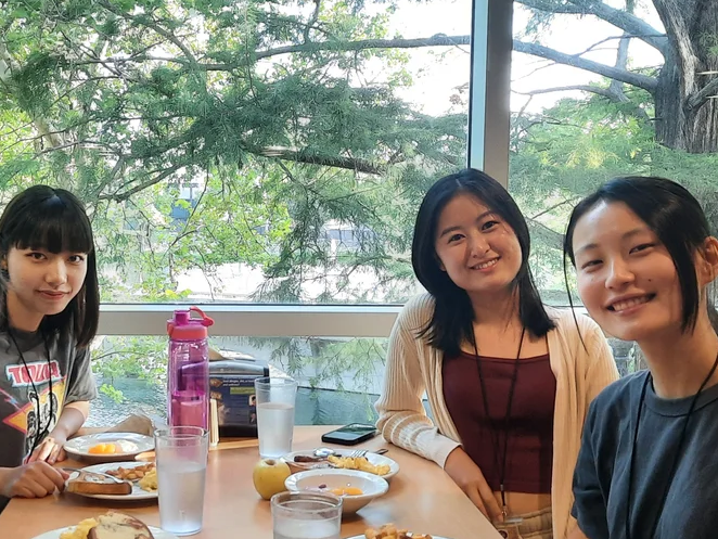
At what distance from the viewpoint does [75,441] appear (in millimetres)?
1733

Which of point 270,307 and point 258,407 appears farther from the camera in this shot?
point 270,307

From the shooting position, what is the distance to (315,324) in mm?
2261

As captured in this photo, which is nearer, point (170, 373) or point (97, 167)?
point (170, 373)

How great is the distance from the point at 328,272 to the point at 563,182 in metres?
0.64

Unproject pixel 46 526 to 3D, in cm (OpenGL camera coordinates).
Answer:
(-46, -38, -131)

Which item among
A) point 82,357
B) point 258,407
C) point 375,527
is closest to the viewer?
point 375,527

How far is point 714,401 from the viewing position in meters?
1.31

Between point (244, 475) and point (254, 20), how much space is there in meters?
1.23

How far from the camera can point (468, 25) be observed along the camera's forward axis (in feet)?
7.94

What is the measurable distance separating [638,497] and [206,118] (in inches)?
56.1

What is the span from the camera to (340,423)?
7.92 feet

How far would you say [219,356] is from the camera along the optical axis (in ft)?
6.23

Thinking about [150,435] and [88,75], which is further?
[88,75]

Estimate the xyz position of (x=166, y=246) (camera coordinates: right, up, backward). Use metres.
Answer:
(-0.50, 0.06, -2.34)

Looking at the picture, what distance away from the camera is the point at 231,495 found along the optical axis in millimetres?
1498

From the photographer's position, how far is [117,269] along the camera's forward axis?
91.1 inches

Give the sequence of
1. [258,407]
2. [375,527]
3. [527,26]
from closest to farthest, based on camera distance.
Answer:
[375,527] → [258,407] → [527,26]

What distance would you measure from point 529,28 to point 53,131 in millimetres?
1236

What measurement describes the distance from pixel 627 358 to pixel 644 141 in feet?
1.85

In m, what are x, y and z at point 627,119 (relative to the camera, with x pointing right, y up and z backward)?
(0.68, 0.38, -2.47)

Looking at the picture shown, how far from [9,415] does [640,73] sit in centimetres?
176

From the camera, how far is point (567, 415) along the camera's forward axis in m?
1.89
